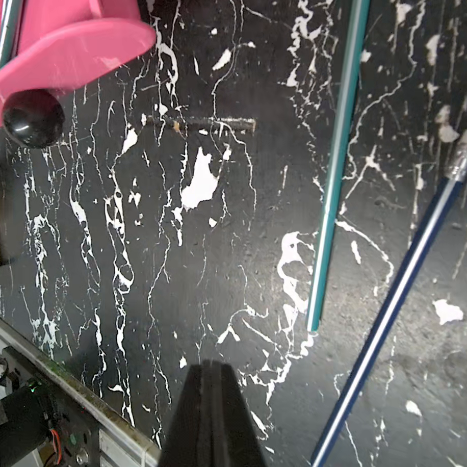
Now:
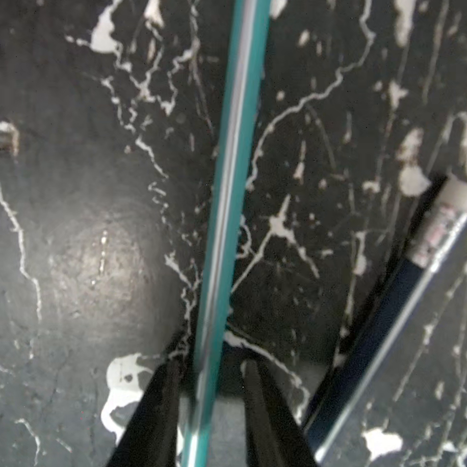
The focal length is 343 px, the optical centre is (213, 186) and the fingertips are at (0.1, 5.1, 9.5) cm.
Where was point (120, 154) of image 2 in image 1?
[295, 128]
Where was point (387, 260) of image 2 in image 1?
[436, 181]
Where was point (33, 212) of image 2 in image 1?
[257, 157]
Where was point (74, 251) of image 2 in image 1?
[272, 175]
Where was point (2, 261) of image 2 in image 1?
[242, 180]
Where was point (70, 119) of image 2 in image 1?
[276, 115]
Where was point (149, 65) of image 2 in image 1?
[309, 89]
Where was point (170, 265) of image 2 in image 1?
[315, 183]
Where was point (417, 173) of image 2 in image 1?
[449, 129]
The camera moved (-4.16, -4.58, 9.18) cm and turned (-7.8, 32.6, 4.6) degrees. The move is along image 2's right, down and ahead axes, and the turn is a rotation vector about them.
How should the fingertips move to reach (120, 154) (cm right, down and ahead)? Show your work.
Same point in image 1: (295, 128)
Lens distortion: small, but non-square pixels can throw off triangulation
Estimated depth ≈ 8.1 cm
Right of the camera = (x − centre x) × depth / focal length = (120 − 213) × 8.1 / 343 = -2.2 cm
Down from the camera = (y − centre y) × depth / focal length = (154 − 186) × 8.1 / 343 = -0.8 cm
From the fingertips = (right, down, depth) − fingertips = (-2.2, -0.8, 8.1) − (0.1, 5.1, 9.5) = (-2.3, -5.9, -1.4) cm
Between the fingers? no
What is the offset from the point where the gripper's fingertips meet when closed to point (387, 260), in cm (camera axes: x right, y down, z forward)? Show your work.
Same point in image 1: (436, 181)
Lens distortion: small
Without the rotation = (436, 181) rotated by (7.8, -32.6, -4.6) degrees = (214, 129)
Shift in x = 214 − 387 = -173 px
Pixels from centre = 214 − 213 = 1 px
Depth = (focal length × move right − pixels from centre × move ahead) / shift = (343 × (-4.16) − 1 × 9.18) / (-173) = (-1426.88 − 9.18) / (-173) = -1436.06 / (-173) = 8.3 cm
Right of the camera = (x − centre x) × depth / focal length = (387 − 213) × 8.3 / 343 = 4.2 cm
Down from the camera = (y − centre y) × depth / focal length = (260 − 186) × 8.3 / 343 = 1.8 cm
From the fingertips = (right, down, depth) − fingertips = (4.2, 1.8, 8.3) − (0.1, 5.1, 9.5) = (4.1, -3.3, -1.2) cm
Between the fingers? no
